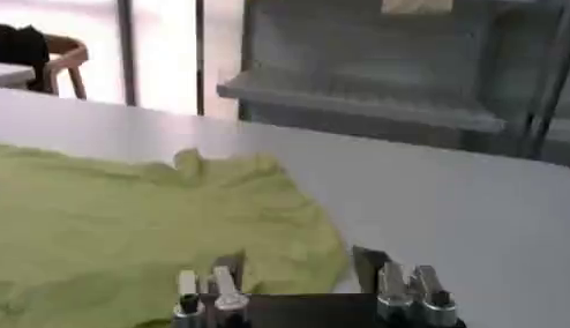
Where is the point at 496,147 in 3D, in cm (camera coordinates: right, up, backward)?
(69.1, 5.4, -123.0)

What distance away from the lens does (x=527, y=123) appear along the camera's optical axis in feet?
3.440

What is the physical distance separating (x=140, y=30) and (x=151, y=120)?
144.9cm

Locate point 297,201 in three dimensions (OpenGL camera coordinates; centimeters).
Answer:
(1.4, -4.3, -44.0)

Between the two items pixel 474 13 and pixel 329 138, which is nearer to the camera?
pixel 329 138

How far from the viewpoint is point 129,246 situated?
0.343 m

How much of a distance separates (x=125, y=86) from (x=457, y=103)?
161.1 centimetres

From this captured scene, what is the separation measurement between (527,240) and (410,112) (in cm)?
82.0

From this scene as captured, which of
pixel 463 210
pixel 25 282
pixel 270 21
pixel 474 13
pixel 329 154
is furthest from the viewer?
pixel 270 21

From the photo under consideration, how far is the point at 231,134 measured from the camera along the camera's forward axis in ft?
2.123

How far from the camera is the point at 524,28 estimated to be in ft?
4.191

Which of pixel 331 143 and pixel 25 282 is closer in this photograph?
pixel 25 282

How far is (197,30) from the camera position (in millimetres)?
1124

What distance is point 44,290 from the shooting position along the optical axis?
0.895 ft

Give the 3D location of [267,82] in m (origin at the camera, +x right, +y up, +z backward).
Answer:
(-0.061, 0.282, -1.348)

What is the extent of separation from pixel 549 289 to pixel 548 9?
96.8 centimetres

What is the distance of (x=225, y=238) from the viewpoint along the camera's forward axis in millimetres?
365

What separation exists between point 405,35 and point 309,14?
37.3 cm

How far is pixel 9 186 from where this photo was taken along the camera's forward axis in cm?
42.6

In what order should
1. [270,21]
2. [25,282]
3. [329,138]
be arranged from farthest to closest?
[270,21]
[329,138]
[25,282]

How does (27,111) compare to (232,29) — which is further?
(232,29)

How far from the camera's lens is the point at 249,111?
65.24 inches

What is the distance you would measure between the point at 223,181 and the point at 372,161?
23.7 cm
